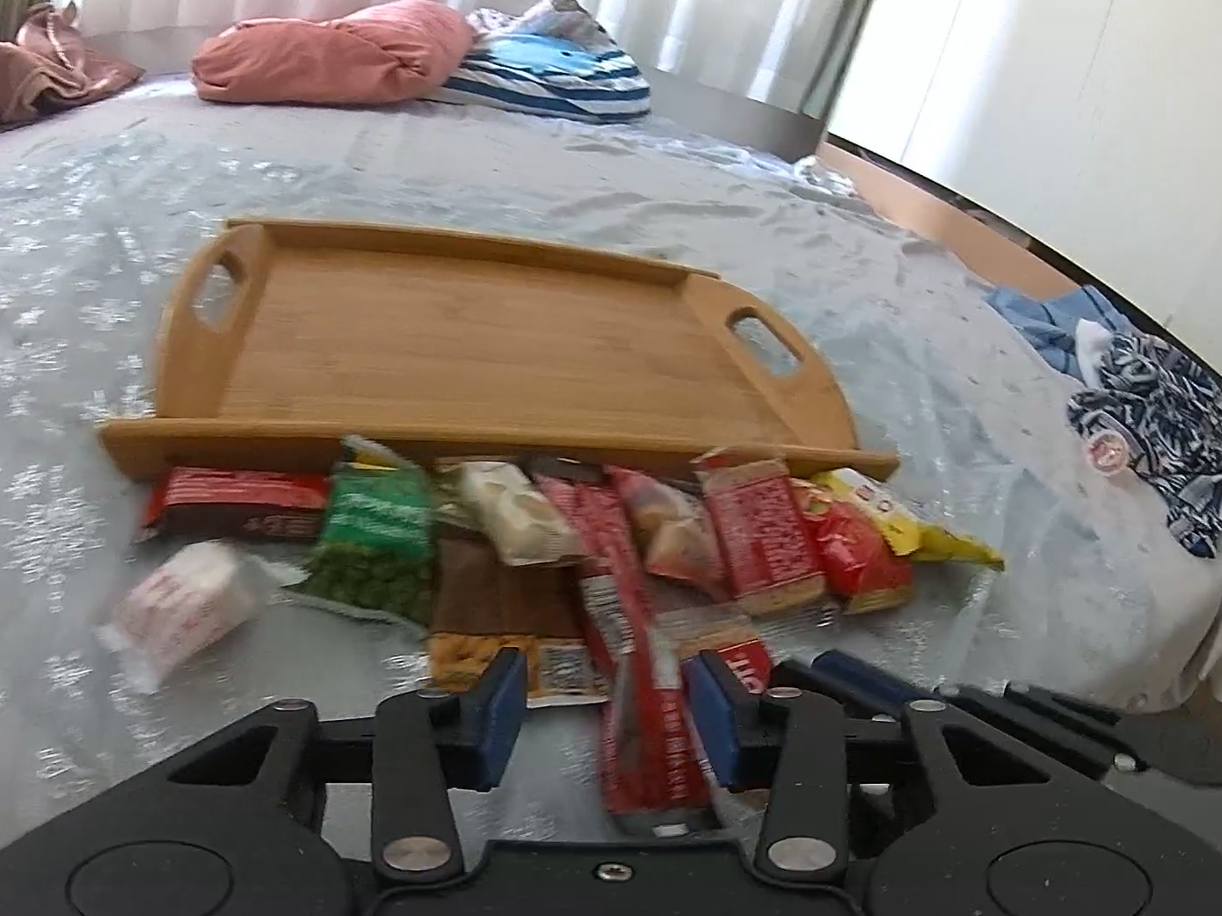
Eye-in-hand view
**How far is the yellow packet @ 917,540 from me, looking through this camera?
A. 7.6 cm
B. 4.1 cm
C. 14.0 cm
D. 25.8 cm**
D. 25.8 cm

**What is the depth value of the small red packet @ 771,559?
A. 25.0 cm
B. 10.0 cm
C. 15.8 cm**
A. 25.0 cm

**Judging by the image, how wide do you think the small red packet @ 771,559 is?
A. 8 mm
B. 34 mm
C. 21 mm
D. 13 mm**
B. 34 mm

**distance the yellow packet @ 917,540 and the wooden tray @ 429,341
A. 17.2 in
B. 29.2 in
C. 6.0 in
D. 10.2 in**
D. 10.2 in

